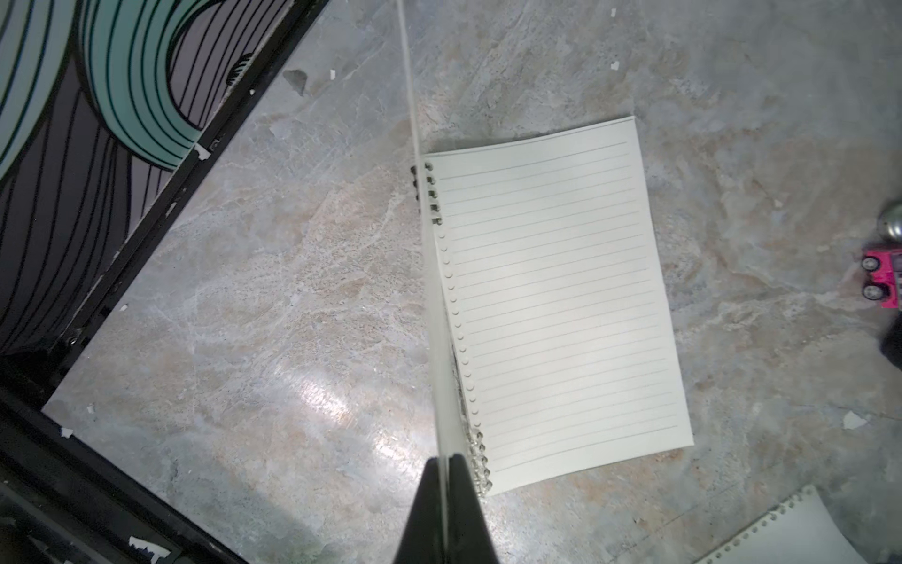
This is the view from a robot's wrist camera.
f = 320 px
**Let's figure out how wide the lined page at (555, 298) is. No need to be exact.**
18 cm.

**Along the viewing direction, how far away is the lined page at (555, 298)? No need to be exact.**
27 cm.

